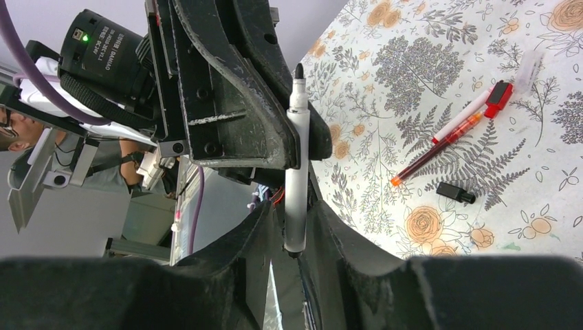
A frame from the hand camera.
How far back from the lens is the red cap @ (500, 99)?
A: 0.56 m
B: 0.28 m
B

Between the red pen @ (425, 157) and point (14, 200), which is at greater depth?
A: the red pen @ (425, 157)
B: point (14, 200)
B

Tell me the distance from the viewpoint to the loose black pen cap @ (455, 193).
A: 0.28 m
B: 0.61 m
A

